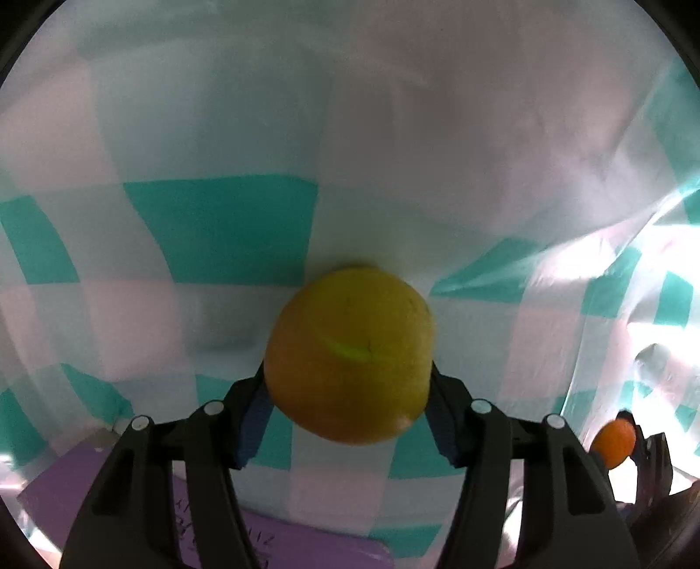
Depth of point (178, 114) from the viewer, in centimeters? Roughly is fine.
11 centimeters.
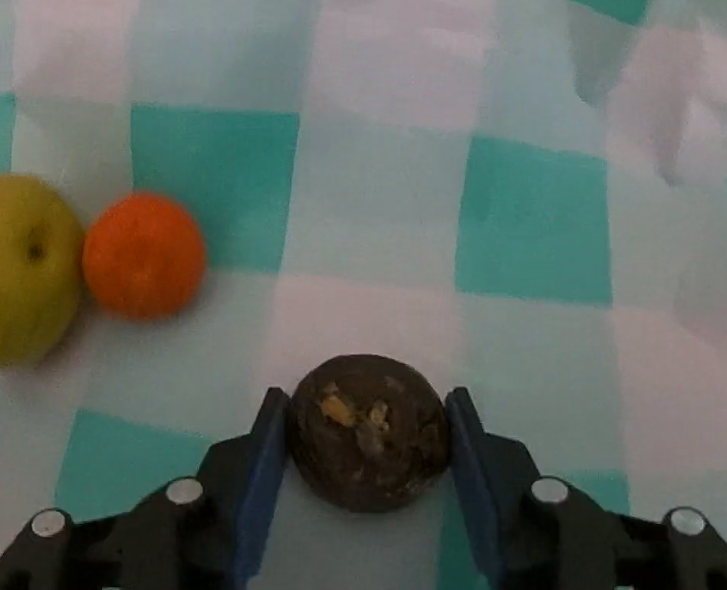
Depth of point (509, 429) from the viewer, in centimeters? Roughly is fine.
12 centimeters.
